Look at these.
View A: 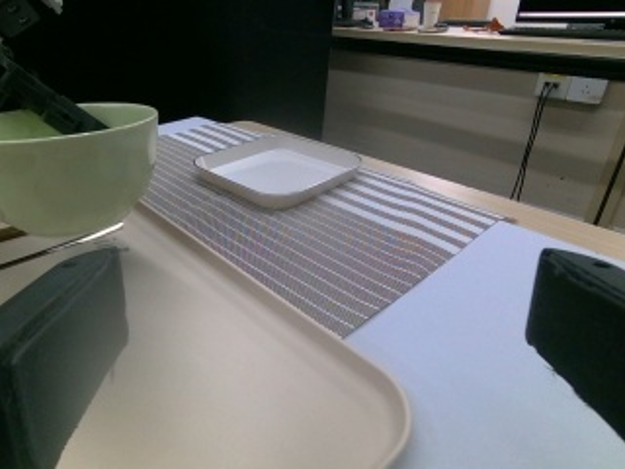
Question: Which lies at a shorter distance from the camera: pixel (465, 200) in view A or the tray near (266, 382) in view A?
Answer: tray near (266, 382) in view A

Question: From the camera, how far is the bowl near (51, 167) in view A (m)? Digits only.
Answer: 0.22

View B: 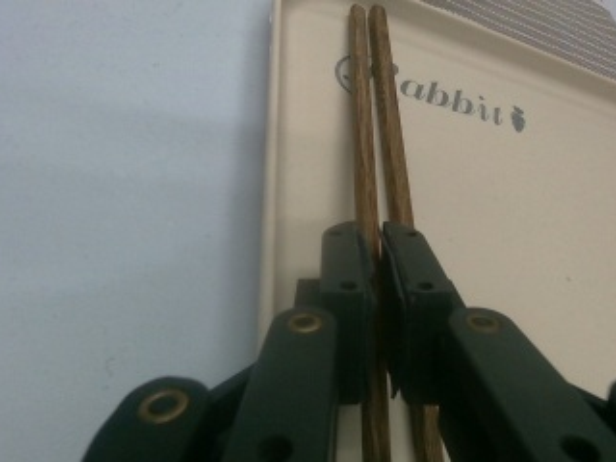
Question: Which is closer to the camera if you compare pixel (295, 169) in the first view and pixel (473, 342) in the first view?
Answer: pixel (473, 342) in the first view

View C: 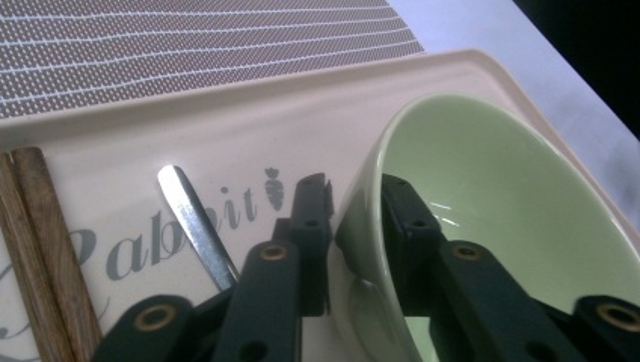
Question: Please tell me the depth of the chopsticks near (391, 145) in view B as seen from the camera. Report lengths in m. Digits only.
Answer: 0.15

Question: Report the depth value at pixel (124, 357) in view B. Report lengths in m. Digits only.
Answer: 0.09

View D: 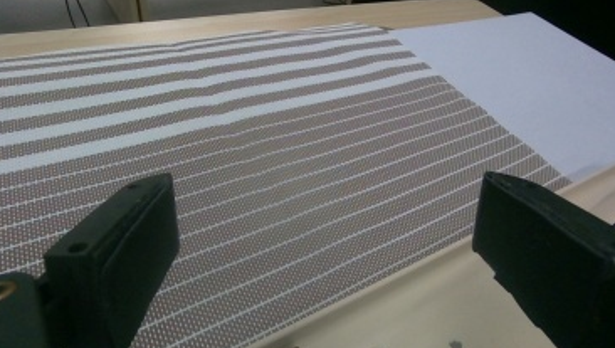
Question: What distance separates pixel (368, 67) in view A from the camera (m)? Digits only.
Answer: 1.66

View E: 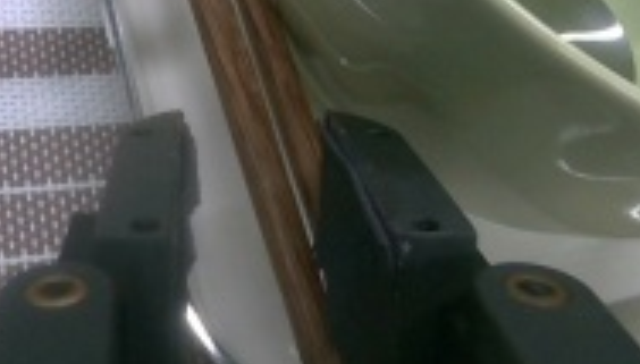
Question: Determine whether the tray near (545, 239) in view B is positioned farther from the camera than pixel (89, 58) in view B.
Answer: Yes.

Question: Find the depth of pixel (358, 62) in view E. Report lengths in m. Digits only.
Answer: 0.10

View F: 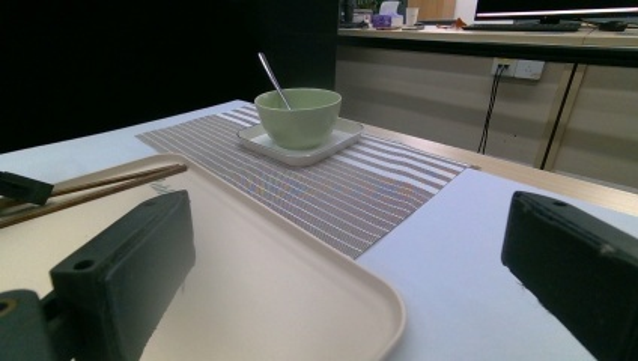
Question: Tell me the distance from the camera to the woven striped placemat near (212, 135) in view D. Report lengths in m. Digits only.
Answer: 0.25

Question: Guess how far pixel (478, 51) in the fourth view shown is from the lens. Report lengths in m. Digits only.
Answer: 0.42

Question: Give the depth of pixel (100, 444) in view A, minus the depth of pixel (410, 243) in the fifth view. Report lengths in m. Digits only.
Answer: 0.11

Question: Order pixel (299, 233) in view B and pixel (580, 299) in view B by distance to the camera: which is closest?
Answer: pixel (299, 233) in view B

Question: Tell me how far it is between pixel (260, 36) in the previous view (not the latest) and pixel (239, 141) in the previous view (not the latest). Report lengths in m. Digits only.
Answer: 0.02

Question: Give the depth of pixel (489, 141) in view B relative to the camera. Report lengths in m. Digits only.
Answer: 0.18

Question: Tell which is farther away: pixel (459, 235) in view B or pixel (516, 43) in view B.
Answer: pixel (516, 43) in view B

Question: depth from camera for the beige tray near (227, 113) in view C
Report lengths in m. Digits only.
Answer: 0.15

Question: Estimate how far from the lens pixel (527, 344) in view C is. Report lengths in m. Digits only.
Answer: 0.05

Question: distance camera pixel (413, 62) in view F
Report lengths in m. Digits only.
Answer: 1.53

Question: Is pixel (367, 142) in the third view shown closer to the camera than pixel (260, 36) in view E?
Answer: No.

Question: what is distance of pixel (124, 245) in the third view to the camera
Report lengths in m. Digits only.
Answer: 0.11

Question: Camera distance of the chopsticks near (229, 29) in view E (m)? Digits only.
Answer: 0.11

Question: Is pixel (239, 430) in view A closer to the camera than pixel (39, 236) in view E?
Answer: No.

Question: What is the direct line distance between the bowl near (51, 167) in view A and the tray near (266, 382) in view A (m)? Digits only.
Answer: 0.16

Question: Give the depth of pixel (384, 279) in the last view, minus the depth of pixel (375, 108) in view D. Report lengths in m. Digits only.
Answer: -0.08

